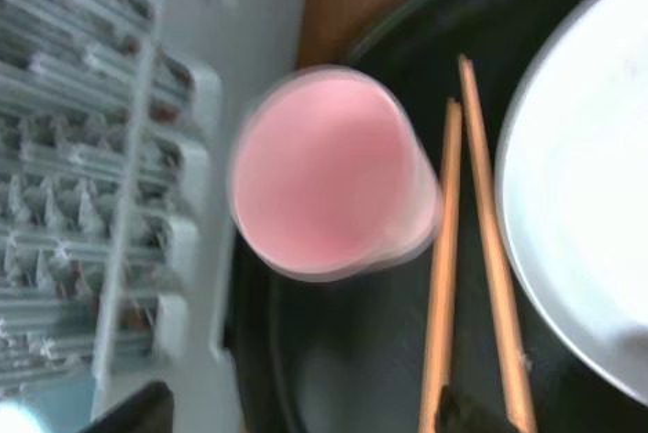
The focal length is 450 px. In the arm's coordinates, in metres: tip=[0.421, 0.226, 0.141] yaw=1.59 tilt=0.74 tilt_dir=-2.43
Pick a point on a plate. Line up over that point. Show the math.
Plate: at (623, 158)
Spot straight below the gripper: (451, 345)
Offset right in the picture ≈ 0.074 m
Offset up in the picture ≈ 0.081 m
Picture right, in the arm's axes = (cos(yaw), sin(yaw)) = (cos(1.59), sin(1.59)) = (-0.019, 1.000)
Picture up, in the arm's axes = (-sin(yaw), cos(yaw)) = (-1.000, -0.019)
Move = offset right × picture right + offset up × picture up = 0.074 × (-0.019, 1.000) + 0.081 × (-1.000, -0.019) = (-0.082, 0.072) m
New position = tip + move = (0.421, 0.226) + (-0.082, 0.072) = (0.339, 0.298) m
Distance to move = √((-0.082)² + 0.072²) = 0.109 m
Lined up before the move (within 0.02 m)? 0.109 ≥ 0.02, so no
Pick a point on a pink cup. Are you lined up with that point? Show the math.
Pink cup: at (335, 191)
Spot straight below the gripper: (451, 345)
Offset right in the picture ≈ -0.024 m
Offset up in the picture ≈ 0.061 m
Picture right, in the arm's axes = (cos(yaw), sin(yaw)) = (cos(1.59), sin(1.59)) = (-0.019, 1.000)
Picture up, in the arm's axes = (-sin(yaw), cos(yaw)) = (-1.000, -0.019)
Move = offset right × picture right + offset up × picture up = -0.024 × (-0.019, 1.000) + 0.061 × (-1.000, -0.019) = (-0.061, -0.025) m
New position = tip + move = (0.421, 0.226) + (-0.061, -0.025) = (0.360, 0.201) m
Distance to move = √((-0.061)² + (-0.025)²) = 0.066 m
Lined up (within 0.02 m)? 0.066 ≥ 0.02, so no
